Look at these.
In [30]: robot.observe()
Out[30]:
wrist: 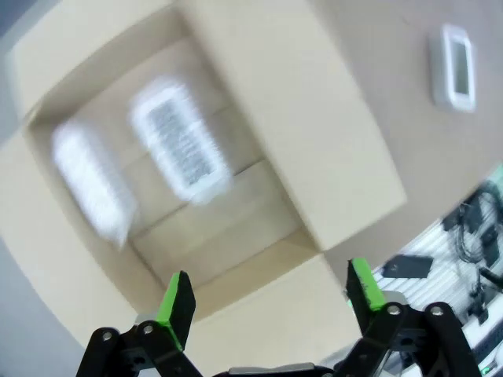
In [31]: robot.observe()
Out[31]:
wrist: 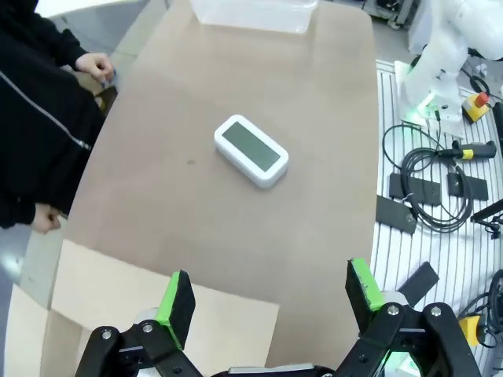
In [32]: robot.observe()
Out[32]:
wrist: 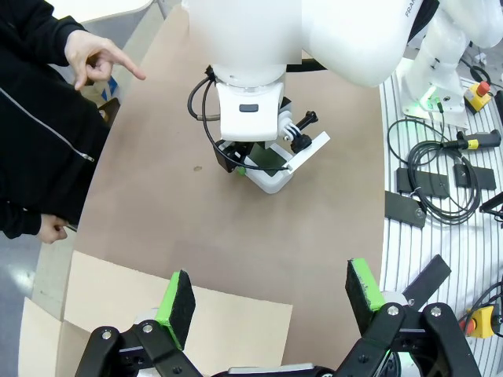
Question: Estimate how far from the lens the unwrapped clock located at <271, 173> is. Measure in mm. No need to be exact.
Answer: 476 millimetres

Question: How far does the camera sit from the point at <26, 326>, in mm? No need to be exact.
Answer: 361 millimetres

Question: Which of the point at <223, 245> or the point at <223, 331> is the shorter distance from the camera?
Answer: The point at <223, 331>

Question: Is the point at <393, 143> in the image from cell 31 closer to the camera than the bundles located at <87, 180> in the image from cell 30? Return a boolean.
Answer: False

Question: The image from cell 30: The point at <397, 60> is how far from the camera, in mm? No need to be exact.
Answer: 389 millimetres

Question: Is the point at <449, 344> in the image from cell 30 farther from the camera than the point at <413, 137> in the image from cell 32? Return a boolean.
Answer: False

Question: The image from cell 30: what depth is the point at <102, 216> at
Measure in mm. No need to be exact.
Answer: 337 millimetres

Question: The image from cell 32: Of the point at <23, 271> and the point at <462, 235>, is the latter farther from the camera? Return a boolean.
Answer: False

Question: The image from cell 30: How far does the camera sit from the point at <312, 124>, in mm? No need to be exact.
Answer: 297 millimetres

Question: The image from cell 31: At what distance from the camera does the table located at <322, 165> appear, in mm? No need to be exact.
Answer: 522 millimetres

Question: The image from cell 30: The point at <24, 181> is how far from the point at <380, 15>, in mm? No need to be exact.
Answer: 587 millimetres

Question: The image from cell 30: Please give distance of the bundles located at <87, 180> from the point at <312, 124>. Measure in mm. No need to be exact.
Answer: 285 millimetres

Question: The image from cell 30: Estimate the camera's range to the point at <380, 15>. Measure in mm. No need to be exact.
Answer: 370 millimetres

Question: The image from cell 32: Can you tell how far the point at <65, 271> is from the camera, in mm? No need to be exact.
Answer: 1429 millimetres

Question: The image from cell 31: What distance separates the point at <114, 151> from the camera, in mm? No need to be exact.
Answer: 557 millimetres

